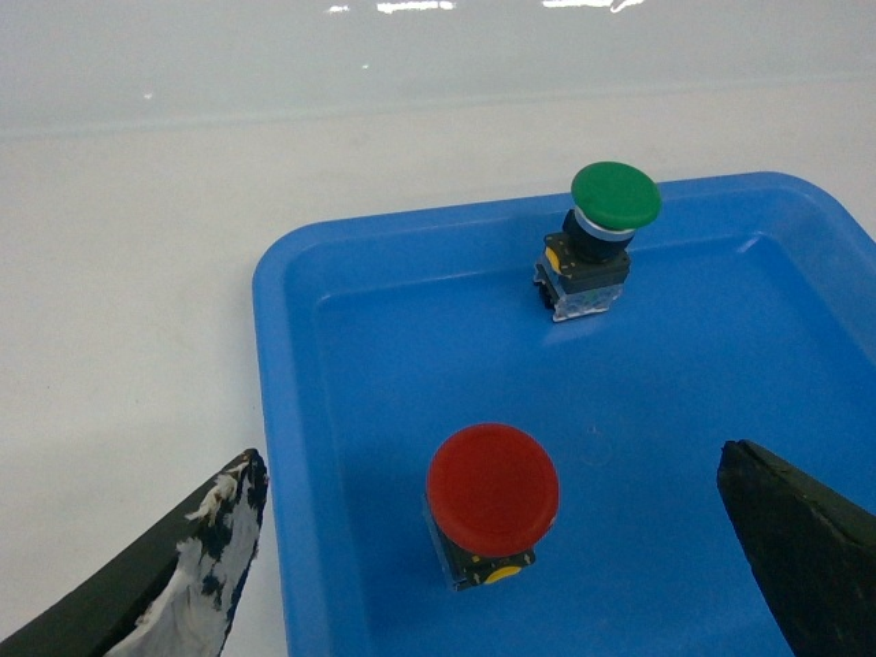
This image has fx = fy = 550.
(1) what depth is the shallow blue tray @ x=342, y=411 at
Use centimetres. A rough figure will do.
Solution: 25 centimetres
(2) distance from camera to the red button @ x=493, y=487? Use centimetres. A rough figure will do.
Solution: 16 centimetres
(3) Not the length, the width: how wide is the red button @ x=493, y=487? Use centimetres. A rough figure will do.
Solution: 4 centimetres
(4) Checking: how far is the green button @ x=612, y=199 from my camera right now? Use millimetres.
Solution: 228 millimetres
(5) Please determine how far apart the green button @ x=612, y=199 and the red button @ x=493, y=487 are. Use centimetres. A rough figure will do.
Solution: 14 centimetres
